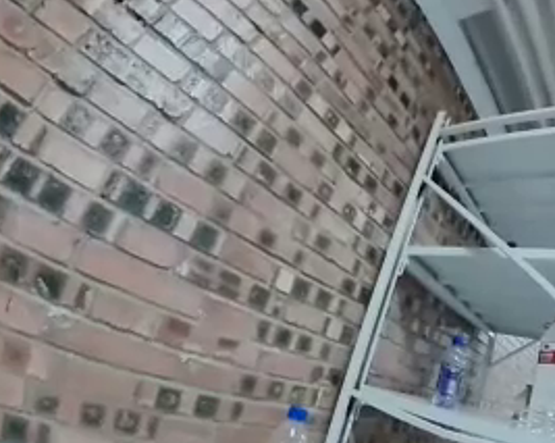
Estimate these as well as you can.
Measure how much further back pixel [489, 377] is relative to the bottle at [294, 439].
794 mm
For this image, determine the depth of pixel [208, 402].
609 mm
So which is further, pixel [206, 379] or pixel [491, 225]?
Pixel [491, 225]
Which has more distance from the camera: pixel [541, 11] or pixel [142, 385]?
Pixel [541, 11]
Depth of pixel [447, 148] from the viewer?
982 mm
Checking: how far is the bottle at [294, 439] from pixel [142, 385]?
302 mm
